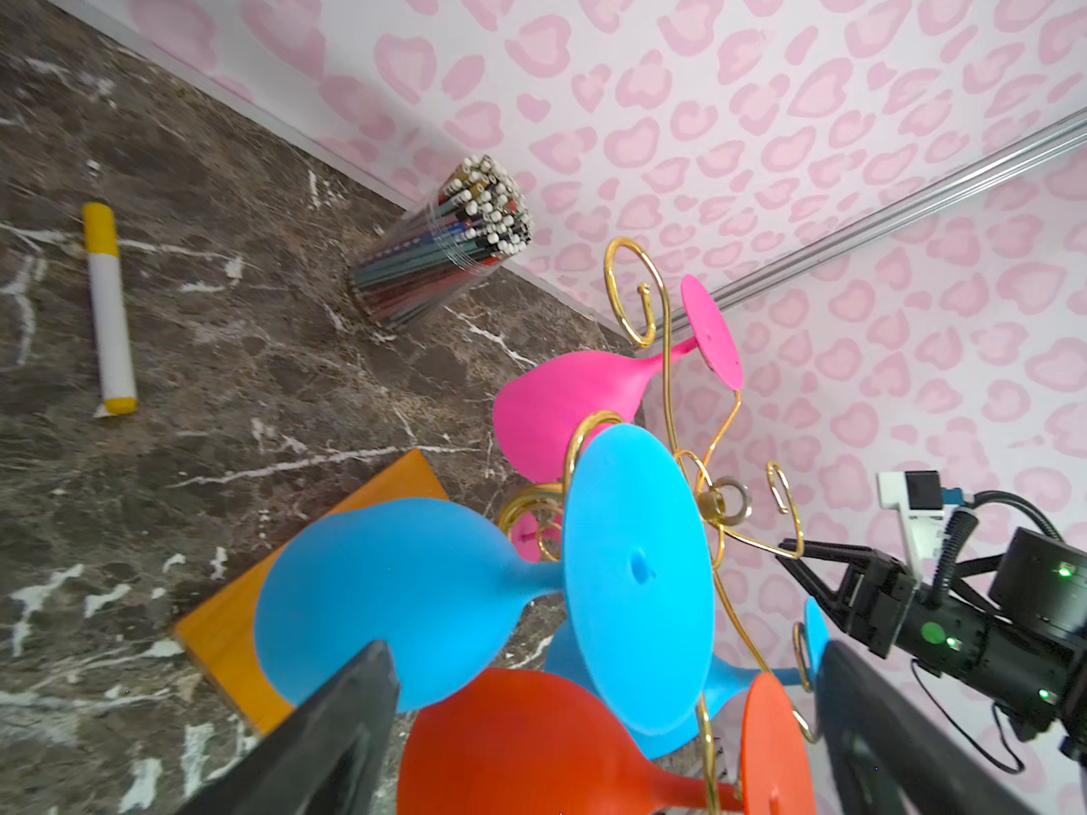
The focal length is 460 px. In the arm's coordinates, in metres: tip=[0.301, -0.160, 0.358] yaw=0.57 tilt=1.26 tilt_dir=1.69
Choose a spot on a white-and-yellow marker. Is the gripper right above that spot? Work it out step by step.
White-and-yellow marker: pixel (100, 226)
Going straight down, the gripper lands at: (579, 671)
Gap right in the picture ≈ -0.119 m
Gap up in the picture ≈ 0.261 m
Picture right, in the arm's axes = (cos(yaw), sin(yaw)) = (cos(0.57), sin(0.57)) = (0.842, 0.540)
Picture up, in the arm's axes = (-sin(yaw), cos(yaw)) = (-0.540, 0.842)
Move = gap right * picture right + gap up * picture up = -0.119 * (0.842, 0.540) + 0.261 * (-0.540, 0.842) = (-0.241, 0.156) m
Target = tip + move = (0.301, -0.160) + (-0.241, 0.156) = (0.060, -0.004) m
Length of the move = sqrt((-0.241)^2 + 0.156^2) = 0.287 m
Lined up (within 0.02 m)? 0.287 >= 0.02, so no
